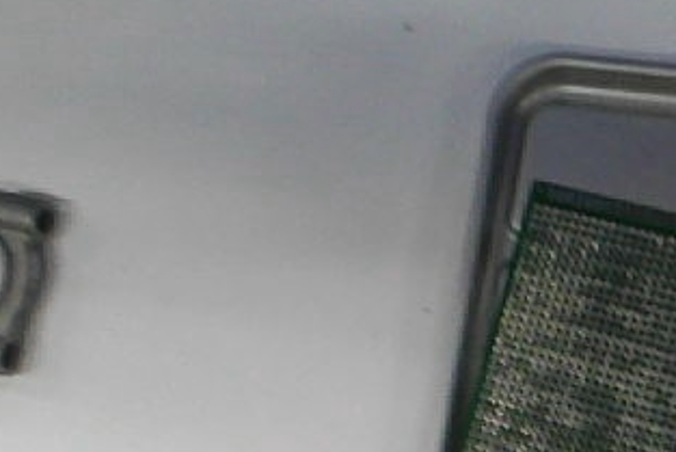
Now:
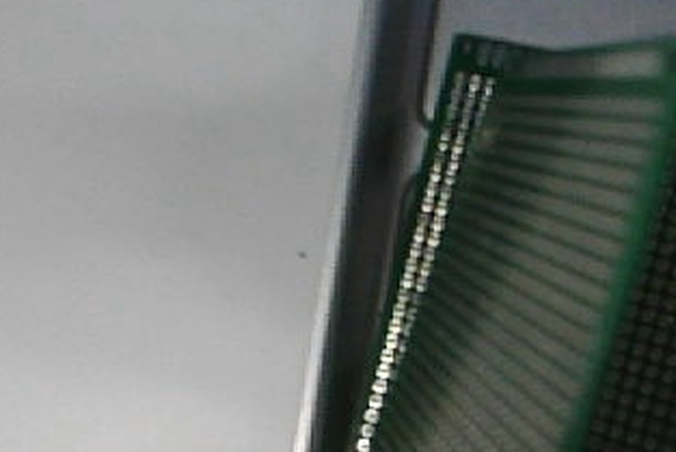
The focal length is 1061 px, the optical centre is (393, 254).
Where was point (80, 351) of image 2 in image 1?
[262, 373]
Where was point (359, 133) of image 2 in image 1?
[472, 235]
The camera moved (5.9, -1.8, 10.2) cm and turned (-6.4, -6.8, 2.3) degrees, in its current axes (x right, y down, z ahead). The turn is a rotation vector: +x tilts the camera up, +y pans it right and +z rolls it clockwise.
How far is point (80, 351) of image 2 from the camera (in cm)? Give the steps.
In image 1: (262, 373)
Lens distortion: small
Without the rotation = (262, 373) rotated by (6.4, 6.8, -2.3) degrees = (392, 256)
Parallax in x = 392 − 80 = 312 px
Pixels from centre = 392 − 393 = -1 px
Depth = (focal length × move right − pixels from centre × move ahead) / parallax = (1061 × 5.9 − (-1) × 10.2) / 312 = (6259.9 − (-10.2)) / 312 = 6270.1 / 312 = 20.1 cm
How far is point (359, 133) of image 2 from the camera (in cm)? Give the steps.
In image 1: (472, 235)
Lens distortion: small
Without the rotation = (472, 235) rotated by (6.4, 6.8, -2.3) degrees = (598, 109)
Parallax in x = 598 − 359 = 239 px
Pixels from centre = 598 − 393 = 205 px
Depth = (focal length × move right − pixels from centre × move ahead) / parallax = (1061 × 5.9 − 205 × 10.2) / 239 = (6259.9 − 2091) / 239 = 4168.9 / 239 = 17.4 cm
